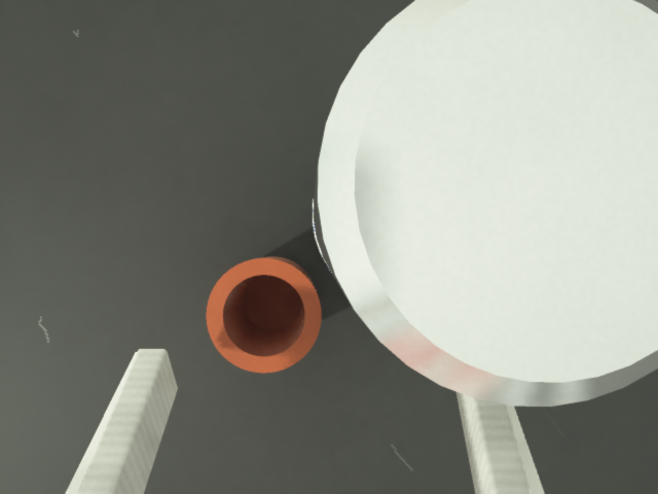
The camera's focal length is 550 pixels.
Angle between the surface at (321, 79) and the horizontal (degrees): 0°
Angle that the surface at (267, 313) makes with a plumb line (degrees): 90°
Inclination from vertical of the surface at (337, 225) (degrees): 45°
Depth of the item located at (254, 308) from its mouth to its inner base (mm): 37 mm
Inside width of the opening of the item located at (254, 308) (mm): 23 mm
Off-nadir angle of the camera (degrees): 2°
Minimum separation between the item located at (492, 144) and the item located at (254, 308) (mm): 6 mm
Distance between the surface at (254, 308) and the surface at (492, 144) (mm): 139 mm
